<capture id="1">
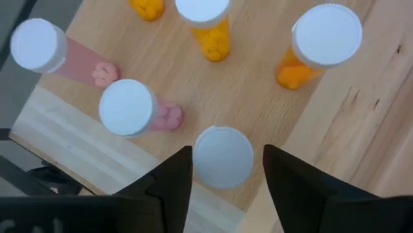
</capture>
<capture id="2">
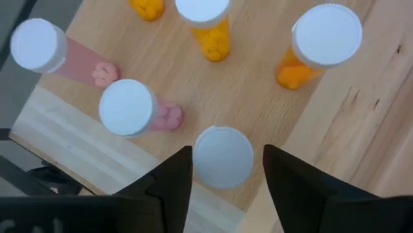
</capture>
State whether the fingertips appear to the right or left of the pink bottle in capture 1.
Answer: right
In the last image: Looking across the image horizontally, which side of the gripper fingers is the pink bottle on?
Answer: left
